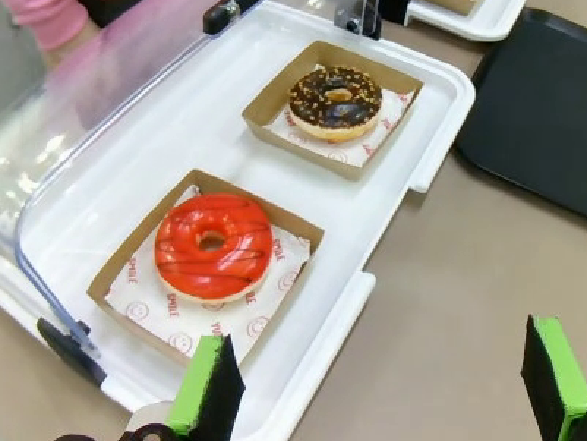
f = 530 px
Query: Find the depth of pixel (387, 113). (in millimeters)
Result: 529 mm
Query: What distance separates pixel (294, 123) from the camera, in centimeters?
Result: 52.3 cm
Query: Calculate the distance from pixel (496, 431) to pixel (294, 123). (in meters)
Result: 0.340 m
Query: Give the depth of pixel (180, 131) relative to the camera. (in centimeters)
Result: 53.0 cm
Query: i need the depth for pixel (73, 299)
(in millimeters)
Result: 422 mm
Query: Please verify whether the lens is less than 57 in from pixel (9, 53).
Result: nope
